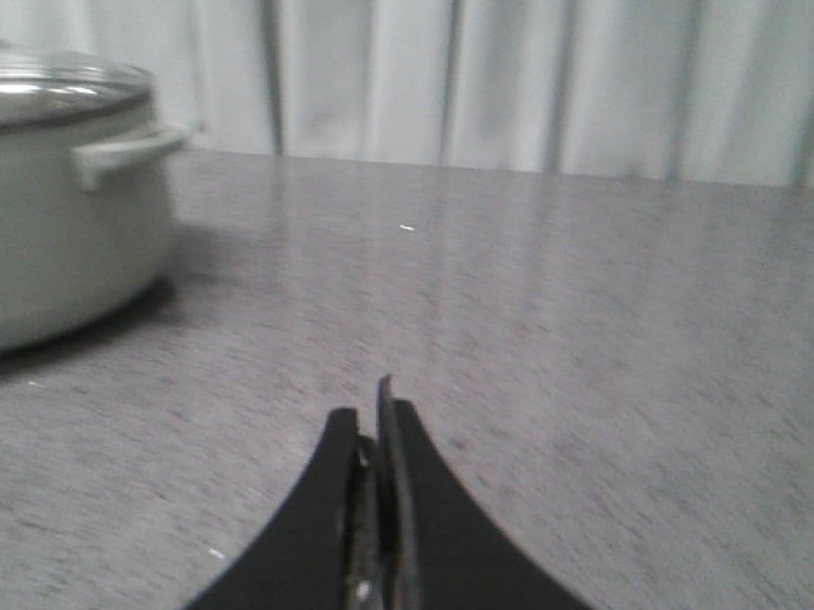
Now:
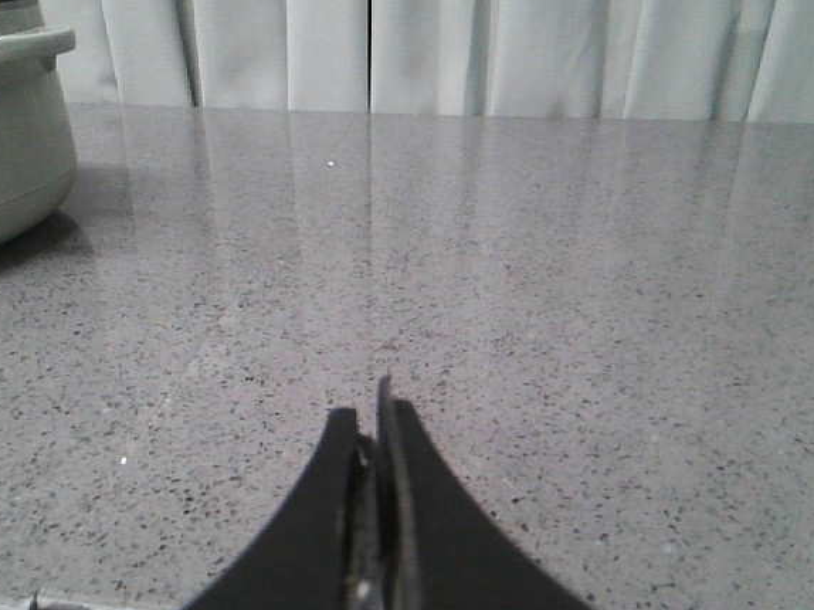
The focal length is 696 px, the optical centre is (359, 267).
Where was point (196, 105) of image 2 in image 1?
[282, 154]
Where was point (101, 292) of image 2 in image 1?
[194, 368]
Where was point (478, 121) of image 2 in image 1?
[553, 180]
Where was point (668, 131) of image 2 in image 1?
[751, 199]
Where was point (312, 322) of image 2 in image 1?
hidden
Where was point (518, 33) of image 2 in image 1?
[598, 96]
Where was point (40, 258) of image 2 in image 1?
[142, 327]
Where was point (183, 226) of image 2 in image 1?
[268, 296]
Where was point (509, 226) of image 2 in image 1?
[579, 311]
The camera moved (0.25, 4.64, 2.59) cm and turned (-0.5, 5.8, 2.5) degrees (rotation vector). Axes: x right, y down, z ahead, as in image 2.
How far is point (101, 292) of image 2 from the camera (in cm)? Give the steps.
Same point in image 1: (194, 368)
Lens distortion: small
Without the rotation = (194, 368) rotated by (0.5, -5.8, -2.5) degrees = (122, 374)
Shift in y = 374 - 292 = 82 px
Pixels from centre = 374 - 267 = 107 px
Depth = (focal length * move down - pixels from centre * move ahead) / shift = (696 * 4.64 - 107 * 2.59) / 82 = (3229.44 - 277.13) / 82 = 2952.31 / 82 = 36.0 cm
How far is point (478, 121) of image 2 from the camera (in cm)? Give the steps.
Same point in image 1: (553, 180)
Lens distortion: small
Without the rotation = (553, 180) rotated by (0.5, -5.8, -2.5) degrees = (475, 169)
Shift in y = 169 - 121 = 48 px
Pixels from centre = 169 - 267 = -98 px
Depth = (focal length * move down - pixels from centre * move ahead) / shift = (696 * 4.64 - (-98) * 2.59) / 48 = (3229.44 - (-253.82)) / 48 = 3483.26 / 48 = 72.6 cm
